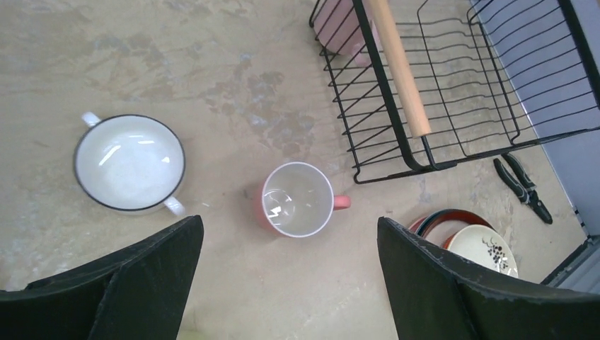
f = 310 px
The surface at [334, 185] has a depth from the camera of 46 cm.
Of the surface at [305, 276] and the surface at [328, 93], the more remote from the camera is the surface at [328, 93].
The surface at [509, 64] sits 64 cm from the camera.
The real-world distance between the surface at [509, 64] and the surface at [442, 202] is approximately 36 cm.
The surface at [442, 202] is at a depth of 53 cm.
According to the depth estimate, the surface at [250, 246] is 40 cm from the camera.
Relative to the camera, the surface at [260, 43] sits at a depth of 47 cm.
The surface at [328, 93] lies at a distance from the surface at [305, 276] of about 28 cm.
